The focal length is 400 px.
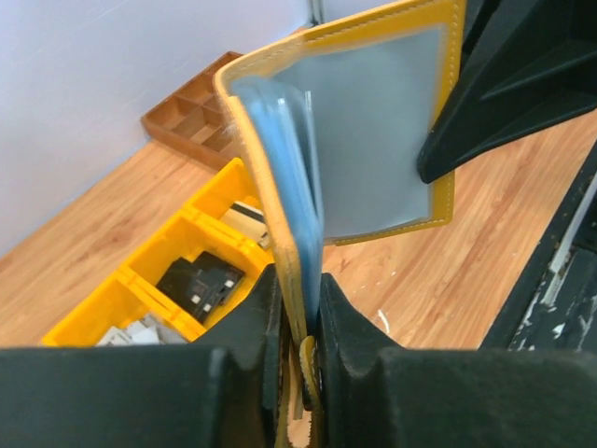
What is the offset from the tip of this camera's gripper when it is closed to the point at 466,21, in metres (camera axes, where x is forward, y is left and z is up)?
(0.005, -0.063, 0.099)

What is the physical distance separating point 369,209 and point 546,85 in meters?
0.087

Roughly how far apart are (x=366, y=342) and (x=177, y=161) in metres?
0.745

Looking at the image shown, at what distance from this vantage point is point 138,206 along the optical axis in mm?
714

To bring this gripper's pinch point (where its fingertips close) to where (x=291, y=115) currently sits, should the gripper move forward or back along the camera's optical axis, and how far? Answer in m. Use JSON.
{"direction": "back", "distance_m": 0.042}

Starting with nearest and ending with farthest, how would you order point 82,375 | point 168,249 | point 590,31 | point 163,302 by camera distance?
point 82,375 → point 590,31 → point 163,302 → point 168,249

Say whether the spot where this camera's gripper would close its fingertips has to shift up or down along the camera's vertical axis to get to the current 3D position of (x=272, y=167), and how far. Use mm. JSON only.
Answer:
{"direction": "up", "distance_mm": 33}

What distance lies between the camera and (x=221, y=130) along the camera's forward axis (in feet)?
2.449

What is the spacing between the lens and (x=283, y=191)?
9.3 centimetres

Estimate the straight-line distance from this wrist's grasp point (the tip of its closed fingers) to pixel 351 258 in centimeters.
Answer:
43.7

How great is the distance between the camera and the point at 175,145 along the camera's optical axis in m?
0.779

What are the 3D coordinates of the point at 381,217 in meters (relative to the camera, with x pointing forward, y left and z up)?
(0.181, -0.038, 0.003)

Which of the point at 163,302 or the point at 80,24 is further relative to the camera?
the point at 80,24

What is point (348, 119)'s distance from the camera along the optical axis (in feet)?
0.484

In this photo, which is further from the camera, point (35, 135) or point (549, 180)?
point (35, 135)

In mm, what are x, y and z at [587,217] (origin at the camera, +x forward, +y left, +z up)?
(550, -405, 9)

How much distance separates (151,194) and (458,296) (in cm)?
53.8

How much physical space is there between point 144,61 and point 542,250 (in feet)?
2.430

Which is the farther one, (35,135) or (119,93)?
(119,93)

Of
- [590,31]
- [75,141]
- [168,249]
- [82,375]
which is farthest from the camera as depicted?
[75,141]

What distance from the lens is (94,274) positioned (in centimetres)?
63.8

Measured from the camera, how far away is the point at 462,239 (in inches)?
22.32

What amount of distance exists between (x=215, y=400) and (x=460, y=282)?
54.5 cm

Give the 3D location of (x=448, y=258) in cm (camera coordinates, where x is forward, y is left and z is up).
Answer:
(55.3, -20.8, -4.7)

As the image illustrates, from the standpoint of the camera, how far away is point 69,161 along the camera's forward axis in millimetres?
726

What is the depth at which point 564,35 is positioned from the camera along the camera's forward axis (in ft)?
0.496

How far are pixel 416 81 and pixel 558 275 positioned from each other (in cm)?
48.5
